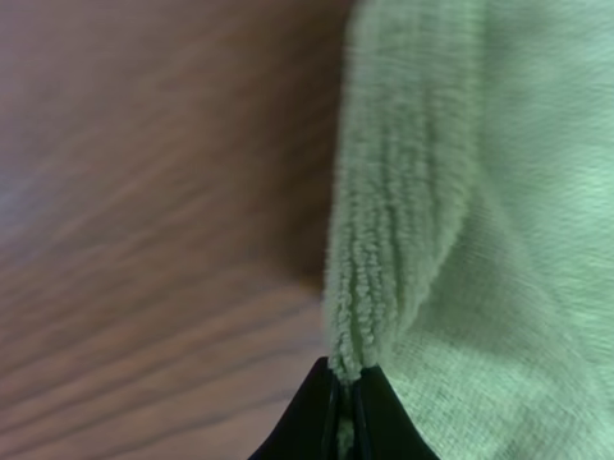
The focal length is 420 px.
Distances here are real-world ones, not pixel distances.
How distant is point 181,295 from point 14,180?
80 mm

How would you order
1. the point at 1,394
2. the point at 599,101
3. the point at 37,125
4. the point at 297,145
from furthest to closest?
the point at 1,394 > the point at 37,125 > the point at 297,145 > the point at 599,101

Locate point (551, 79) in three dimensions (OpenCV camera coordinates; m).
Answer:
(0.062, -0.038, 0.100)

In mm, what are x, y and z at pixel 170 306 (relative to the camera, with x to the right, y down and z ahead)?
(-47, 27, 151)

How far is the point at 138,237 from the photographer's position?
0.497 ft

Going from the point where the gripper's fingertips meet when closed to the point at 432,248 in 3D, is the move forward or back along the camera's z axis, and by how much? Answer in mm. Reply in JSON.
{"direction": "forward", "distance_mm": 18}

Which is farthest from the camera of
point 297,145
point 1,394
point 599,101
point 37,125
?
point 1,394

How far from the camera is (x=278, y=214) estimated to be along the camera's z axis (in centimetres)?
13.5

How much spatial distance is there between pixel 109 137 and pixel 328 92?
3.14 inches

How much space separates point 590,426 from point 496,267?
5.2 centimetres

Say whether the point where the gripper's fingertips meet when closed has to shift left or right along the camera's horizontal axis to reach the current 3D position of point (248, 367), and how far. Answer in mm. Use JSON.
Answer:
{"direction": "left", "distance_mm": 27}

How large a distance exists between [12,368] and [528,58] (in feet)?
0.705

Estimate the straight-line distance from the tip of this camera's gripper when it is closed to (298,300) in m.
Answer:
0.043

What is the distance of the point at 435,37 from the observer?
0.348 feet

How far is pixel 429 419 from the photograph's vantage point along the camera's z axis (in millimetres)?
119

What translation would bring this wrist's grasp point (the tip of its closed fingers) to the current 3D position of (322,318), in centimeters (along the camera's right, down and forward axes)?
(-0.2, -0.5, 3.9)

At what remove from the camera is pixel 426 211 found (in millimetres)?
112

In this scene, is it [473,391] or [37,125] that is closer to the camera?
[473,391]

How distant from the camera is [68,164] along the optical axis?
15.7 centimetres

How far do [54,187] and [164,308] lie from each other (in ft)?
0.201

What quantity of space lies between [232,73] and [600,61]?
0.341 ft

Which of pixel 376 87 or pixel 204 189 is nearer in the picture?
pixel 376 87

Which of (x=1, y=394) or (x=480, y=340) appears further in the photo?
(x=1, y=394)

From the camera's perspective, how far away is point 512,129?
0.104 m

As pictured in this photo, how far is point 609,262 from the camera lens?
3.99 inches

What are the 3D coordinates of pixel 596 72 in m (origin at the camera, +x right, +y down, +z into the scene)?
(0.072, -0.039, 0.097)

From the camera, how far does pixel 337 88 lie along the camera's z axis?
125 mm
